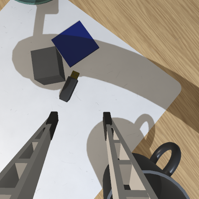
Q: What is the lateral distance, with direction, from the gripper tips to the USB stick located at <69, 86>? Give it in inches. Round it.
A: 1 in left
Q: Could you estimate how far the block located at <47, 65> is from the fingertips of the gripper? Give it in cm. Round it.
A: 12 cm
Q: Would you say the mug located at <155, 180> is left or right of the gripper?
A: Right
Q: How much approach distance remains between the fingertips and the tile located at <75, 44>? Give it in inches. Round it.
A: 6 in
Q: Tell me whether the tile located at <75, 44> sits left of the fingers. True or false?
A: True
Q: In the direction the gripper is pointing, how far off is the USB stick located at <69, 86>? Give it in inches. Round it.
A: 4 in
